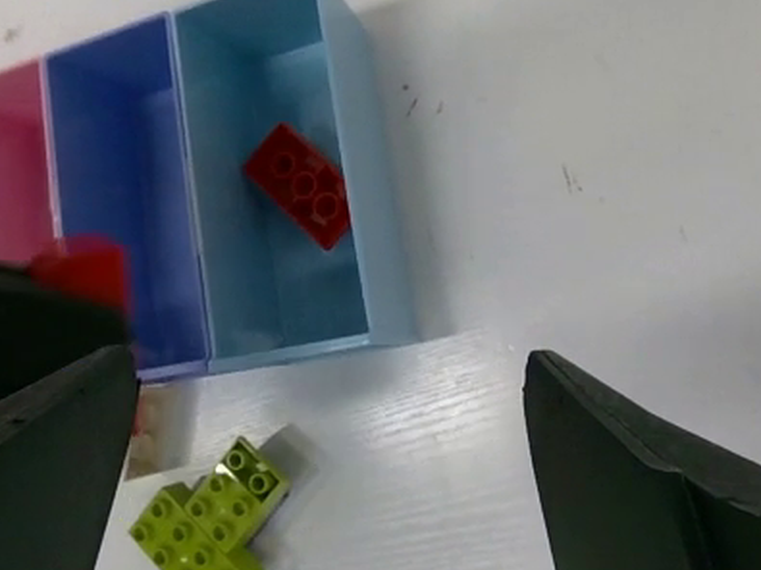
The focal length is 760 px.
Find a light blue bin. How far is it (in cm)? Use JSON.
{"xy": [272, 52], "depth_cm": 40.1}
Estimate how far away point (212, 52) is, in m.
0.374
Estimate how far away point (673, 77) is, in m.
0.337
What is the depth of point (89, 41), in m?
0.363
